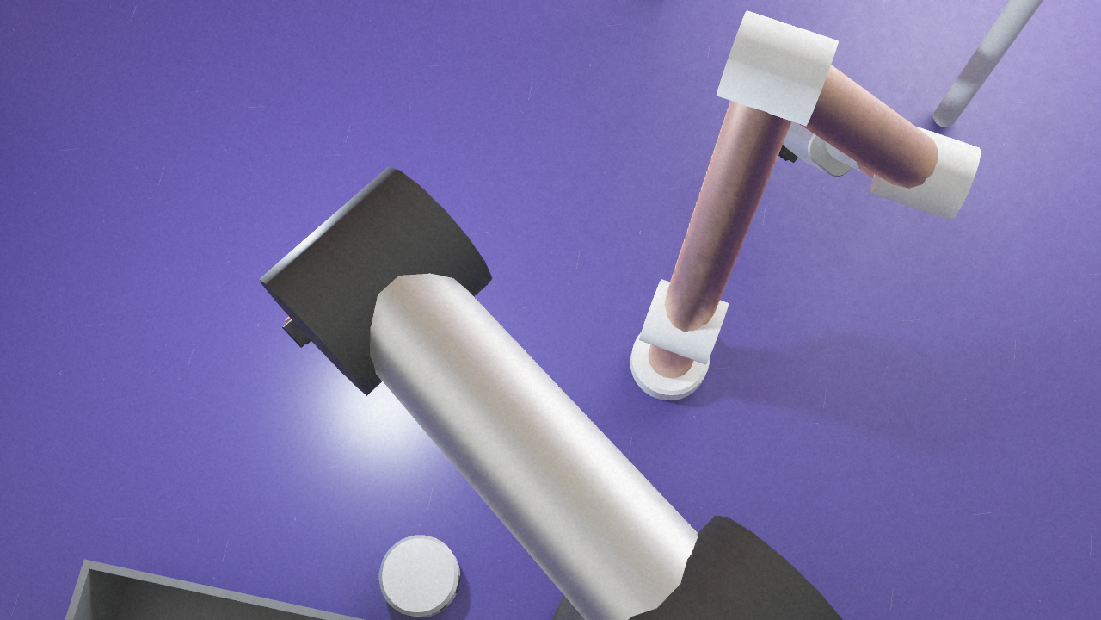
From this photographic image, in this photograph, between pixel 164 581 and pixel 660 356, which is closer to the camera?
pixel 164 581

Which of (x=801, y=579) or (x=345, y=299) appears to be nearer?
(x=801, y=579)

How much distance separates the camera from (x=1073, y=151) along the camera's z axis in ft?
4.705

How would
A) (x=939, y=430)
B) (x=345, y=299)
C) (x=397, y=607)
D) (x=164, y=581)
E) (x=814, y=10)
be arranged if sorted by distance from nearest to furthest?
(x=345, y=299) → (x=164, y=581) → (x=397, y=607) → (x=939, y=430) → (x=814, y=10)

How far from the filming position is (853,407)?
1340 millimetres

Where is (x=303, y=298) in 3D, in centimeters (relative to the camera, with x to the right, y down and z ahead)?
(-16.1, -0.8, 76.8)

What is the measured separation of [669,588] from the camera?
65.7 centimetres

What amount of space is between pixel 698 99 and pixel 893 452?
48.5cm

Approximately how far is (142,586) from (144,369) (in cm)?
24.5

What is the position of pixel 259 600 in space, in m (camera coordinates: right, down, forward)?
(-0.287, 0.287, 1.161)

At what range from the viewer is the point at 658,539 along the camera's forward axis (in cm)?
67.4

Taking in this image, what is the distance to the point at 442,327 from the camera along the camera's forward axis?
2.477 ft

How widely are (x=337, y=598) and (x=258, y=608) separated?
0.085m

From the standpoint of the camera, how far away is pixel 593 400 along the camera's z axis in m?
1.343

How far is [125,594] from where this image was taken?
127.7 centimetres

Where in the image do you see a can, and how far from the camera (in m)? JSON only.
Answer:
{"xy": [419, 576], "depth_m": 1.251}

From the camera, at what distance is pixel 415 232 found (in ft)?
2.563

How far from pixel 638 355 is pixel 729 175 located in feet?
1.288
